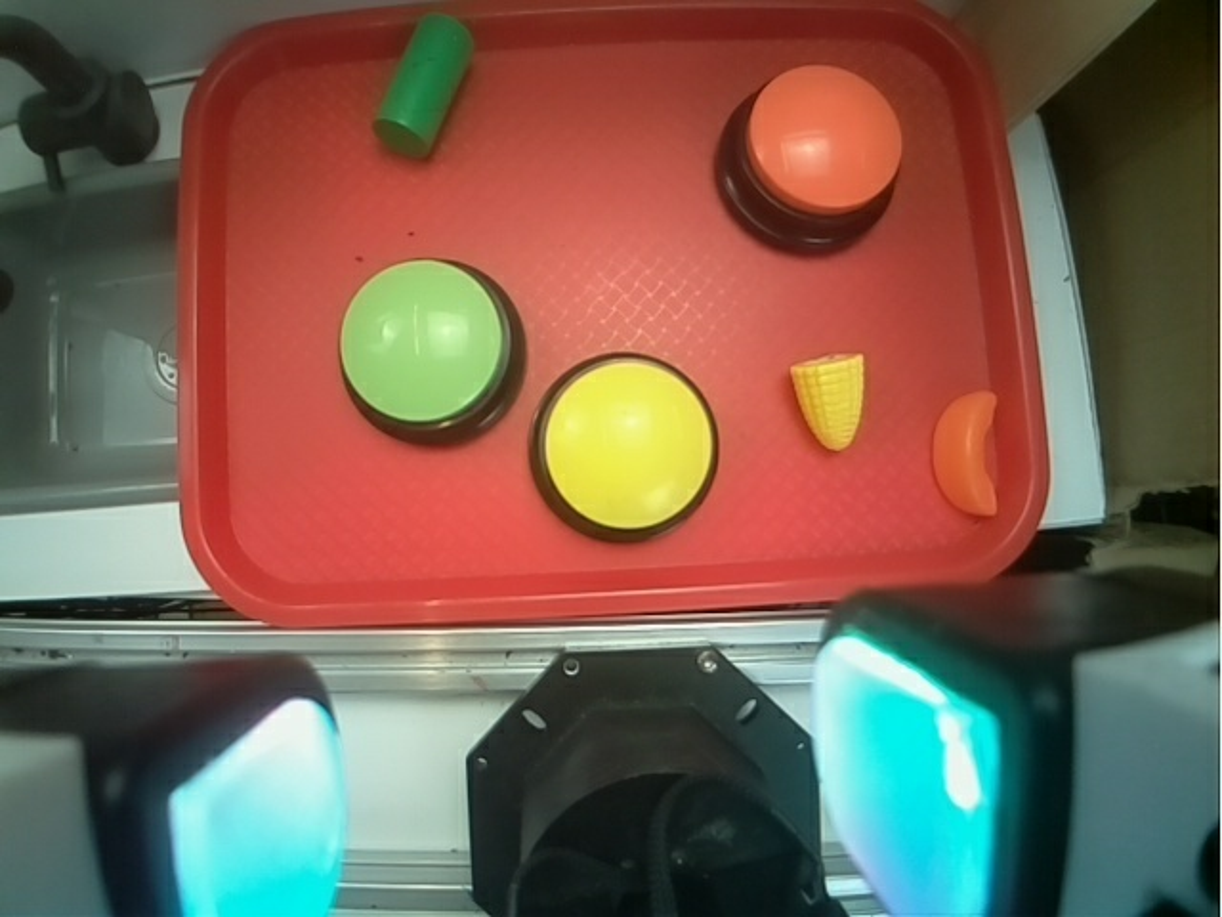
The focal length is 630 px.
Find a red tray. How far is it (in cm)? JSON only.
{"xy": [611, 575], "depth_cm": 30.4}
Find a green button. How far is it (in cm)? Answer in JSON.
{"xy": [428, 346], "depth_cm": 28.3}
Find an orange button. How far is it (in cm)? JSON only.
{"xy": [823, 140], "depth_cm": 28.3}
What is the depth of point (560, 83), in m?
0.322
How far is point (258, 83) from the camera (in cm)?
32.0
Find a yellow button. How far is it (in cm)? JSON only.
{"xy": [625, 442], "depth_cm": 27.8}
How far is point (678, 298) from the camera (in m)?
0.314
